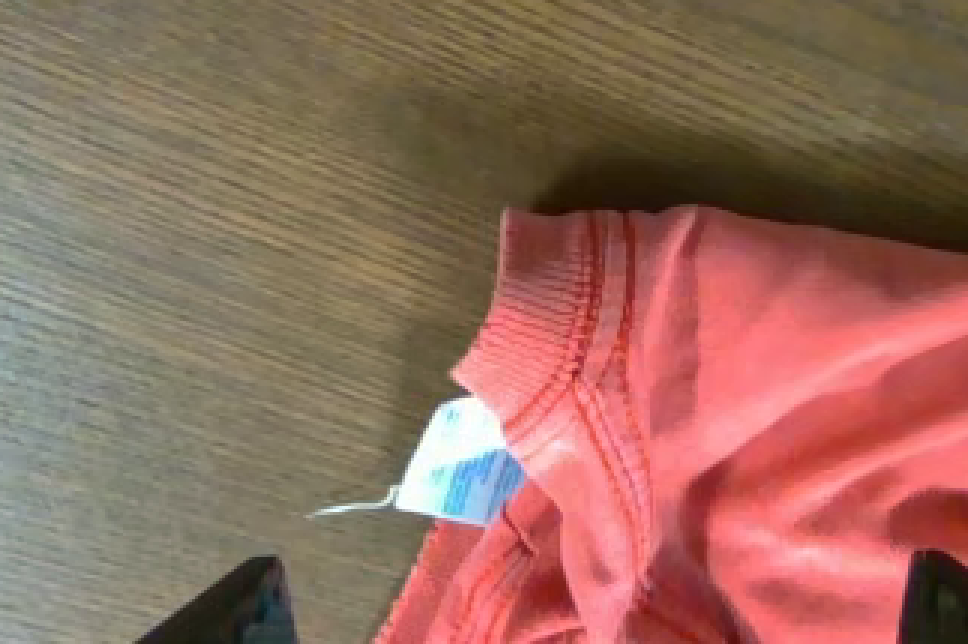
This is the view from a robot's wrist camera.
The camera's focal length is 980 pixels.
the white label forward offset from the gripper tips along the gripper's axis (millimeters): 87
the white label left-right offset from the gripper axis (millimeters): left: 29
